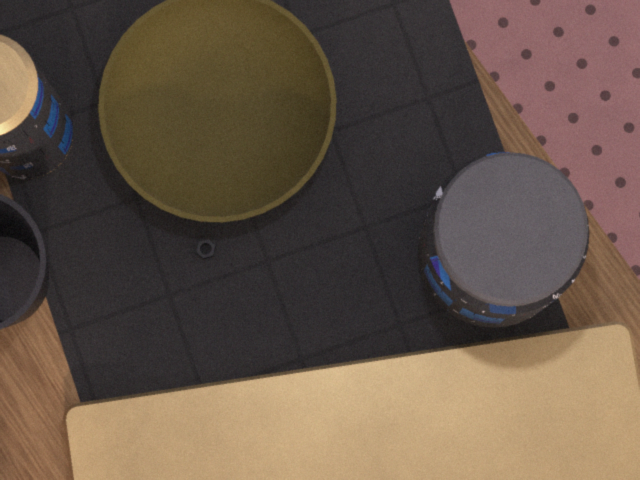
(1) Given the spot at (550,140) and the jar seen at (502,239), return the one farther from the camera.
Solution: spot at (550,140)
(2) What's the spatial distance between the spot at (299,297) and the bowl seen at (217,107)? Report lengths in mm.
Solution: 117
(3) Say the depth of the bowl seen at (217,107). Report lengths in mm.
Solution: 1012
